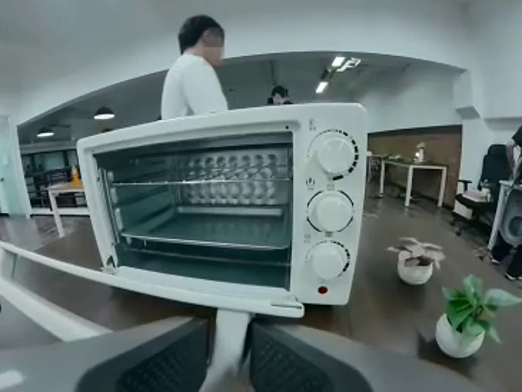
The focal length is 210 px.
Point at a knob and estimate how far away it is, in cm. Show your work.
Position in the image: (331, 212)
Opposite edges: (308, 211), (352, 211)
Size in the image = 352 − 308 = 44 px
Real size ≈ 4.9 cm
Depth = focal length × real size ÷ size in the image = 210 × 4.9 ÷ 44 = 23.4 cm
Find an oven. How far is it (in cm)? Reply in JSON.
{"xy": [242, 205], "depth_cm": 52.8}
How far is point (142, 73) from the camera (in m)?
2.579
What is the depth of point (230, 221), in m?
0.466
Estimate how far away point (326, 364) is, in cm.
6.1
